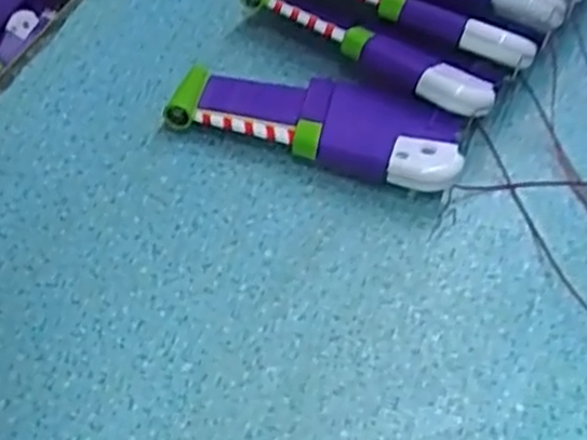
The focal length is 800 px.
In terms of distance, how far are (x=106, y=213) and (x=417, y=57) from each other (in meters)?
0.143

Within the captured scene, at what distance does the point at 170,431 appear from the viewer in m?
0.264

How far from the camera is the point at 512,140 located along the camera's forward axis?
352 mm

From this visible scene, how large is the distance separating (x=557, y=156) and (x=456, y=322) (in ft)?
0.318

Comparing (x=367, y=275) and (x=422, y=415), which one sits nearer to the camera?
(x=422, y=415)

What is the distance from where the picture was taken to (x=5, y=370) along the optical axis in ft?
0.897

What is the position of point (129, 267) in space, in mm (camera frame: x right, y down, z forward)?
(-62, 18, 299)

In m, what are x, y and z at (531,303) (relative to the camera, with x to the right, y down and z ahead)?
(0.088, 0.031, 0.302)

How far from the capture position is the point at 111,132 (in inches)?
13.26

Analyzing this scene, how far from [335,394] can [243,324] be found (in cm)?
4.1

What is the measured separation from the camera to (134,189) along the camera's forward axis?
0.321 metres

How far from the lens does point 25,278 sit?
11.59 inches

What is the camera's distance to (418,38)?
0.341 meters

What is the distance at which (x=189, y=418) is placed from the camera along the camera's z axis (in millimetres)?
266

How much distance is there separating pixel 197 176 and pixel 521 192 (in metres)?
0.133

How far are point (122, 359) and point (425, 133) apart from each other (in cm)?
14.6

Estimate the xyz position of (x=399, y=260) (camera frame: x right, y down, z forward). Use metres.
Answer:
(0.040, 0.015, 0.310)

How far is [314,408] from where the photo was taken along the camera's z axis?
0.895 feet

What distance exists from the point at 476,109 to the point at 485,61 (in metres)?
0.025

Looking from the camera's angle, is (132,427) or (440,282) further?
(440,282)

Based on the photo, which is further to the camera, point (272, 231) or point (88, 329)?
point (272, 231)
